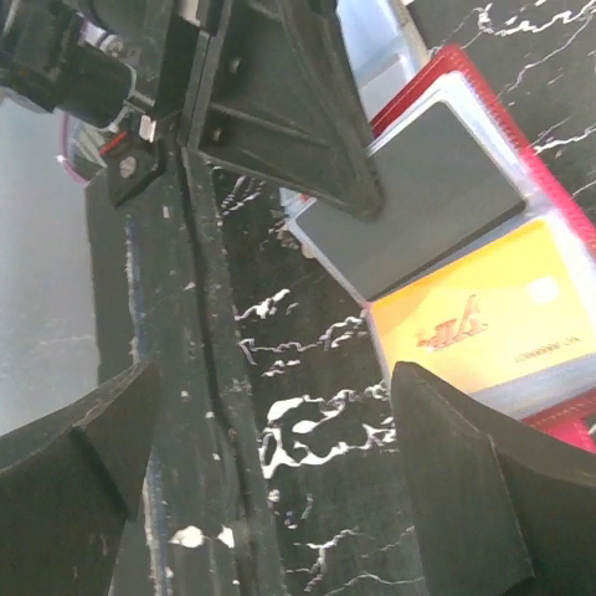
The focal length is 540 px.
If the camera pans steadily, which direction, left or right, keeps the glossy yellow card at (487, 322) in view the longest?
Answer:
right
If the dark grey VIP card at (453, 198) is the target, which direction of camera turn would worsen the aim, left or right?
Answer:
left
